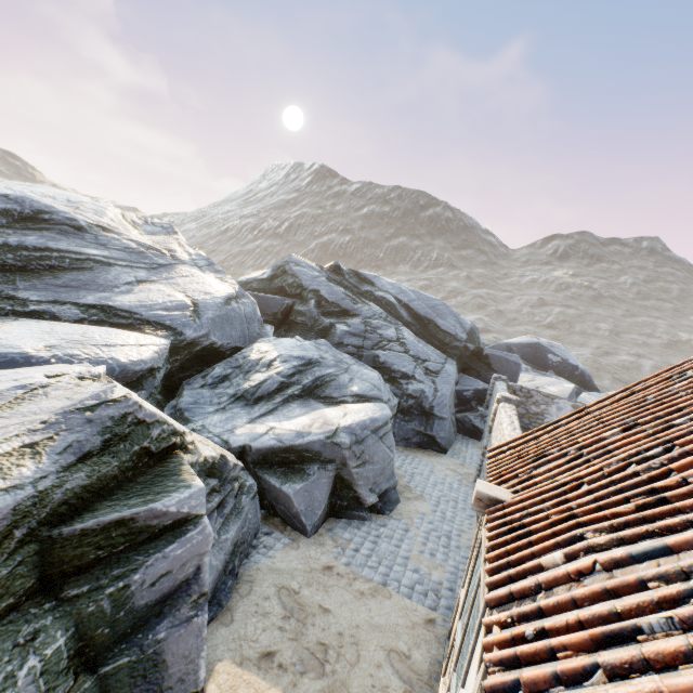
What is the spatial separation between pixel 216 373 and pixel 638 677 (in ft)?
33.7

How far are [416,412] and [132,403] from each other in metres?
11.8

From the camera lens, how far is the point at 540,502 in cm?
373

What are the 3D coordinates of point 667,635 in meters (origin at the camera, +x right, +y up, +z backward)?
(1.71, -1.53, -1.84)

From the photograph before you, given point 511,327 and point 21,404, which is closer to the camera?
point 21,404

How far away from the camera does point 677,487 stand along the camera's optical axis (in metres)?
2.85

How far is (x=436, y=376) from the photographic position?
15531mm

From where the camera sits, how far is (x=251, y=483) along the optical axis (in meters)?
7.26

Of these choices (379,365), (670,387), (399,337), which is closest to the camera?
(670,387)

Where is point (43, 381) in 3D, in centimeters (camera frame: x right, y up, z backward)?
(-373, -43, -427)

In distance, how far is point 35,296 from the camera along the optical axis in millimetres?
8672

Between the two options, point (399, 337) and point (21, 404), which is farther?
point (399, 337)

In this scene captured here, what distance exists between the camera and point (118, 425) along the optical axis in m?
3.99

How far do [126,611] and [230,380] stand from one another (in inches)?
286

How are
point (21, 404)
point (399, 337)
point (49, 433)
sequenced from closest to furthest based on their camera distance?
point (49, 433)
point (21, 404)
point (399, 337)

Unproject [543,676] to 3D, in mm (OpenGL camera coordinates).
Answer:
(1102, -1849, -1943)

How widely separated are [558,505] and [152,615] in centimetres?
430

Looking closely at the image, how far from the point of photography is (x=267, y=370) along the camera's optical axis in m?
10.7

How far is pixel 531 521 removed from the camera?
11.4ft

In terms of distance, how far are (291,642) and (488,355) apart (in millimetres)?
16916

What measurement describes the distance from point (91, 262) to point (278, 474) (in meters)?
8.89

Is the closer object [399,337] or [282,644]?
[282,644]

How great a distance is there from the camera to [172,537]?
3701 mm
